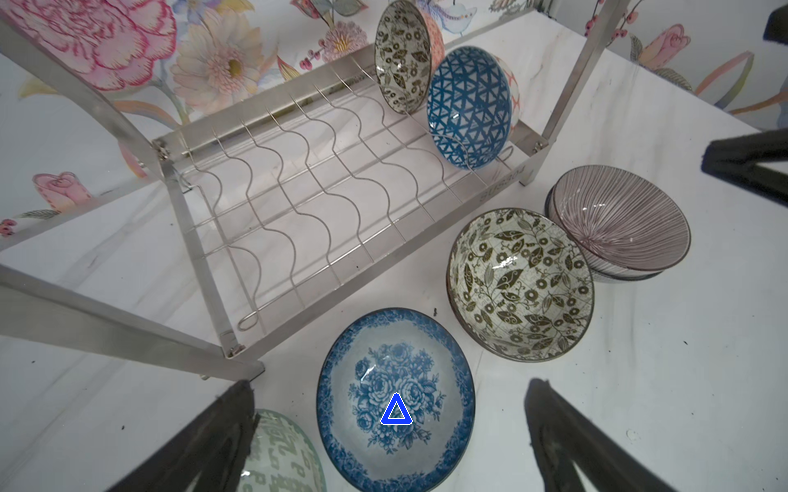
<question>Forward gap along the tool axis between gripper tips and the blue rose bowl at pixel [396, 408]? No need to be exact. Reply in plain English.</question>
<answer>The approach depth from the fingertips to the blue rose bowl at pixel [396, 408] is about 9 centimetres.</answer>
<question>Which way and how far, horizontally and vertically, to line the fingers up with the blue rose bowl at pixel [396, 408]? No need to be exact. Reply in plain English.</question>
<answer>To aim the arm at the blue rose bowl at pixel [396, 408], jog it 1 centimetre to the right and 14 centimetres down.</answer>
